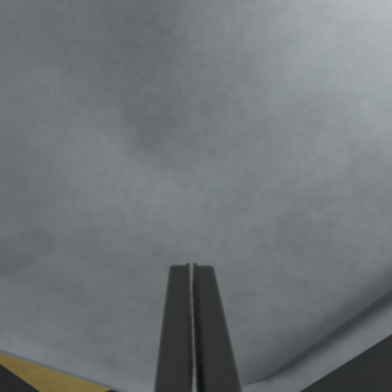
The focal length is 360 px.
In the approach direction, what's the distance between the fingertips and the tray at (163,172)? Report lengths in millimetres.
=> 54 mm
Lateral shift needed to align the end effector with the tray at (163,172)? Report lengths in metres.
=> 0.010 m left
